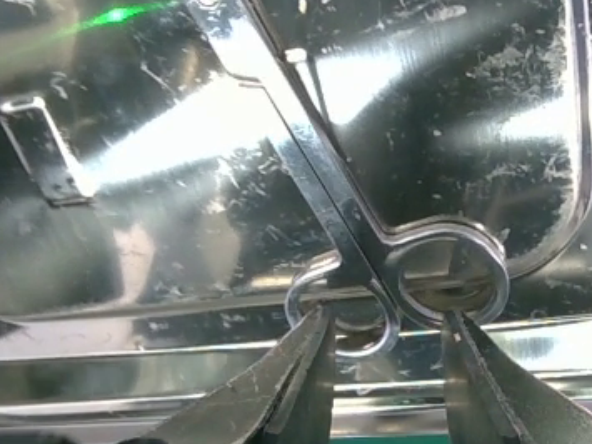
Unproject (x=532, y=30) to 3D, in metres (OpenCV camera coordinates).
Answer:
(0.041, -0.033, 0.110)

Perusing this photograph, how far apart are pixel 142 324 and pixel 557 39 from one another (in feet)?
0.385

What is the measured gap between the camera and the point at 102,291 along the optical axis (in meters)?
0.167

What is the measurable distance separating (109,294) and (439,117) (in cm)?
9.2

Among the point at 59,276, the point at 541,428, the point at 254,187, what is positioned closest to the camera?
the point at 541,428

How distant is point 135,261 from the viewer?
0.159 m

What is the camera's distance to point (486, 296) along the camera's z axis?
138 millimetres

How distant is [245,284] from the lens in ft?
0.506

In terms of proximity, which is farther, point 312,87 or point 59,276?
point 59,276

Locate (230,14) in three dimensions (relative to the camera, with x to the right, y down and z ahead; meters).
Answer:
(-0.011, -0.037, 0.122)

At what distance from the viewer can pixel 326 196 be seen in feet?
0.447

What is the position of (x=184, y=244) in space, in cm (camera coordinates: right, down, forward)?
(-2.5, 0.5, 15.3)

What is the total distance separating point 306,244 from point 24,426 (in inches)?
4.19

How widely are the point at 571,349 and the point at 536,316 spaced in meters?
0.012

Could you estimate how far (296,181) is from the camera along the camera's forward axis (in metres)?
0.136

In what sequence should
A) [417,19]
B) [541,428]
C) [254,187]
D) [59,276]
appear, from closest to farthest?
[541,428]
[417,19]
[254,187]
[59,276]

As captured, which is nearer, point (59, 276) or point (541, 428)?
point (541, 428)

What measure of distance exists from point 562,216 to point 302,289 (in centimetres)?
6.0

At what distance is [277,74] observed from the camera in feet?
0.413

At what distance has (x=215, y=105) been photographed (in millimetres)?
133

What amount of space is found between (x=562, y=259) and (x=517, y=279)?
0.010 m

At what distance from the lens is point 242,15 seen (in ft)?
0.400
